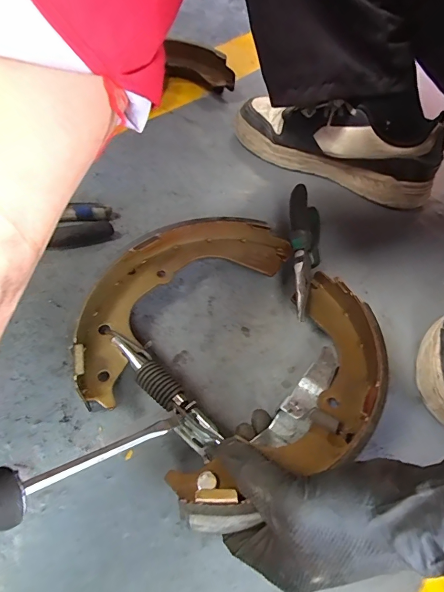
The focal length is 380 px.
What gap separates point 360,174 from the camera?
492mm

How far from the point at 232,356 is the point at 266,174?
0.283 meters

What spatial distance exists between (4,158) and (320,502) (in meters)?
0.220

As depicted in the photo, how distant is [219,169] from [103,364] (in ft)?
1.086

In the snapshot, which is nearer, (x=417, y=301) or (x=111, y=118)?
(x=111, y=118)

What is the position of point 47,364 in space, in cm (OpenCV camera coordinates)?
(-15.3, 6.0, 33.5)

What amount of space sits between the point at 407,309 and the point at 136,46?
356 mm

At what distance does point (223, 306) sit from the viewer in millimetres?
385

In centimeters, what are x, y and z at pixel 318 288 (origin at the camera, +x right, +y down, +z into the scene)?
(9.4, -0.7, 37.3)

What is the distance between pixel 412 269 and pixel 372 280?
6.2cm

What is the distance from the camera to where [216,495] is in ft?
0.737

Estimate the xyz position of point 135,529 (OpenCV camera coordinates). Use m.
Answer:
(-0.062, 0.167, 0.272)

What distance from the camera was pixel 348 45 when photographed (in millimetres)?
400

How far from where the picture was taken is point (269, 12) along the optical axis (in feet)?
1.291

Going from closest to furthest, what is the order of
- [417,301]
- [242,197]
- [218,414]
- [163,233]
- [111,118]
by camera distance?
1. [111,118]
2. [218,414]
3. [163,233]
4. [417,301]
5. [242,197]

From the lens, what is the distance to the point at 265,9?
392 millimetres

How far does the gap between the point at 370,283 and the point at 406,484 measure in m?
0.253

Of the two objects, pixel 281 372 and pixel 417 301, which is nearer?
pixel 281 372

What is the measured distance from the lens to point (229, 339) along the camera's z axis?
36.4 centimetres

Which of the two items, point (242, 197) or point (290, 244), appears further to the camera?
point (242, 197)

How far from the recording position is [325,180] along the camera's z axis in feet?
1.682

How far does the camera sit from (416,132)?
469 millimetres

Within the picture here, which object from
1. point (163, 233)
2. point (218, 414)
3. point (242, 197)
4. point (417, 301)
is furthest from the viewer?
point (242, 197)
